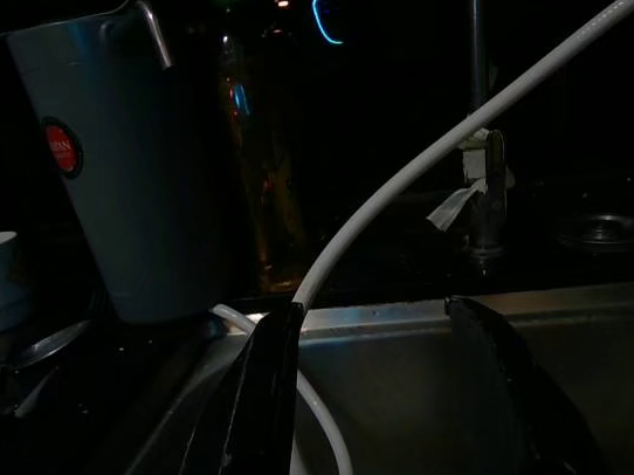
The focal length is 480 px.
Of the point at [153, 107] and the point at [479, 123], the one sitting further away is the point at [153, 107].
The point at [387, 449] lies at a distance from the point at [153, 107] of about 34 cm.
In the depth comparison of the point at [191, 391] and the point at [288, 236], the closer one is the point at [191, 391].
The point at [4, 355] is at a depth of 39 cm.
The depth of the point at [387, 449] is 41 cm.
